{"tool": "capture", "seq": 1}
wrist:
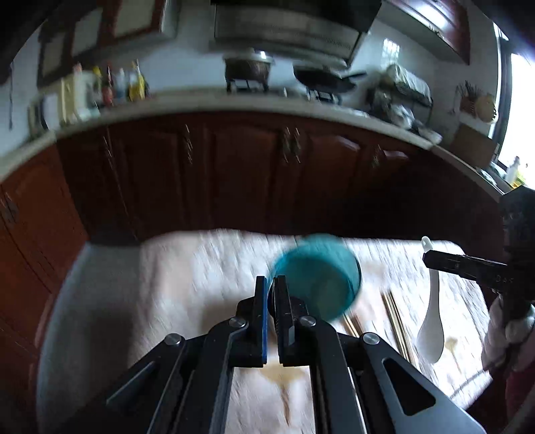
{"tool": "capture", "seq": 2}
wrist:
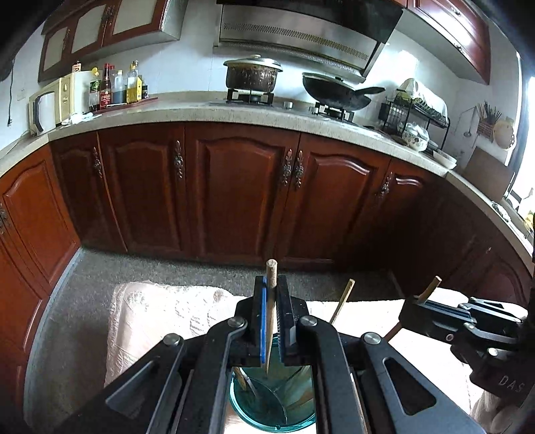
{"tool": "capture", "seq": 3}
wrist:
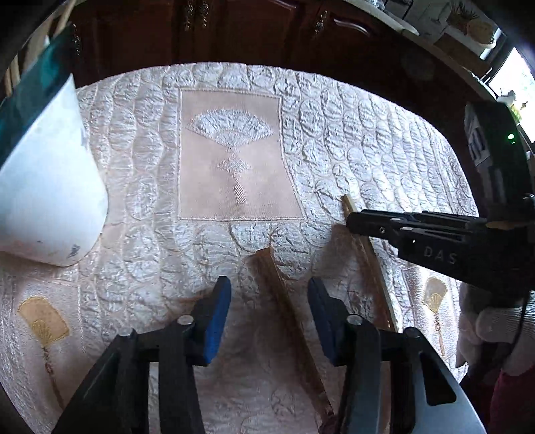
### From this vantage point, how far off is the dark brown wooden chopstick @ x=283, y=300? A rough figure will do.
0.12m or so.

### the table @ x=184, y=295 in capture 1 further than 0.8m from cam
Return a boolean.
false

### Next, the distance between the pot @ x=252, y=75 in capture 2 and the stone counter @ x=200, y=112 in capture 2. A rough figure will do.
It comes to 0.27m.

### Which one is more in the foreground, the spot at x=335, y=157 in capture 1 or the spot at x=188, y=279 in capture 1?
The spot at x=188, y=279 in capture 1 is closest.

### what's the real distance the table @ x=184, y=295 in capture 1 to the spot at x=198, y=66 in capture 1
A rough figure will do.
~1.27m

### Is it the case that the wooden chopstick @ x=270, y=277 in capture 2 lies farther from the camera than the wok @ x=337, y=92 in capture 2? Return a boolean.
false

